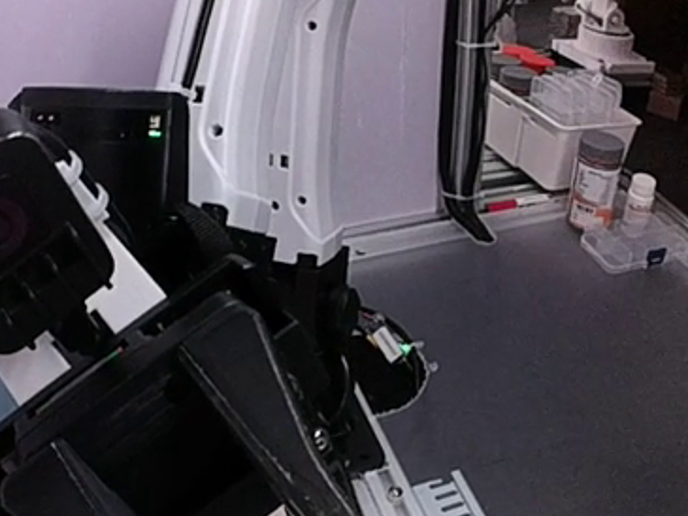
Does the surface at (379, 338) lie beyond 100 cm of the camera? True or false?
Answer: false
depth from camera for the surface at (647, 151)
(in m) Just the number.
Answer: 2.868
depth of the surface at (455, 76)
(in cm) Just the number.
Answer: 66.9
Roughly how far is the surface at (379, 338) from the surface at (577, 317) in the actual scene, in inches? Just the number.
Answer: 7.9
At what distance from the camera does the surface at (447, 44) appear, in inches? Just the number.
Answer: 25.8
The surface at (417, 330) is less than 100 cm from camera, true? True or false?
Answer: true
